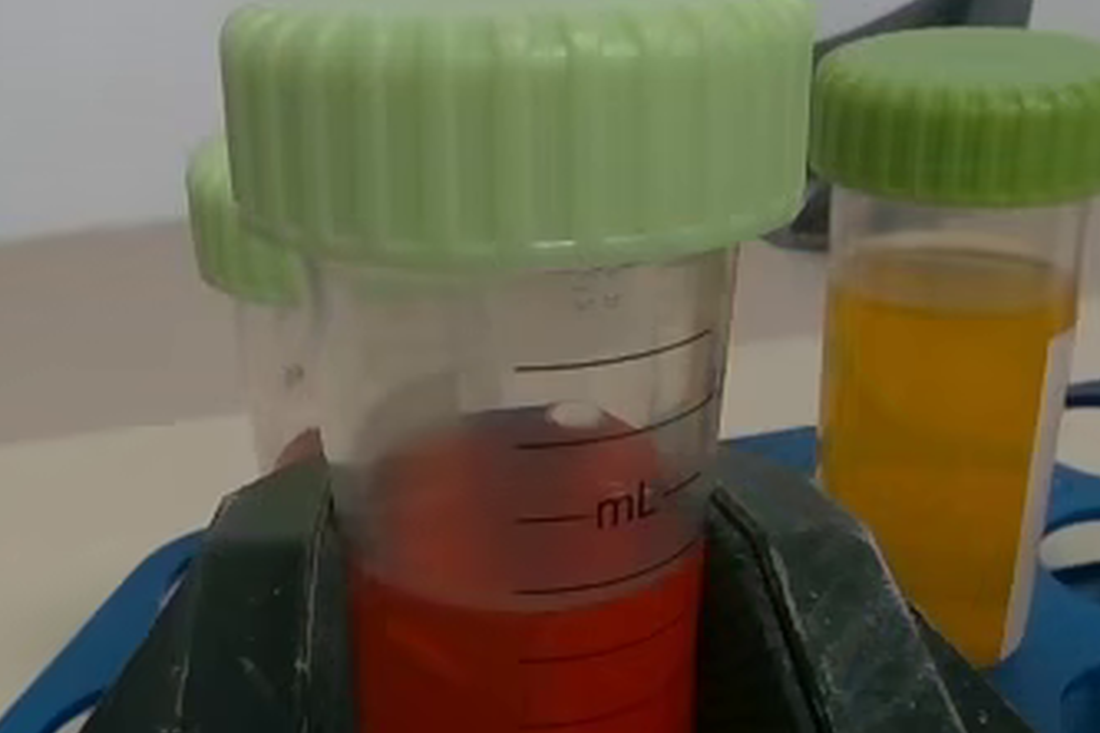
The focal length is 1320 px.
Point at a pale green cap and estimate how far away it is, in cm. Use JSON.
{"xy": [457, 117], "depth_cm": 6.4}
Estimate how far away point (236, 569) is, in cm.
7.7
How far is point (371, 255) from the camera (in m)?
0.069
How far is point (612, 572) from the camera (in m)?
0.076
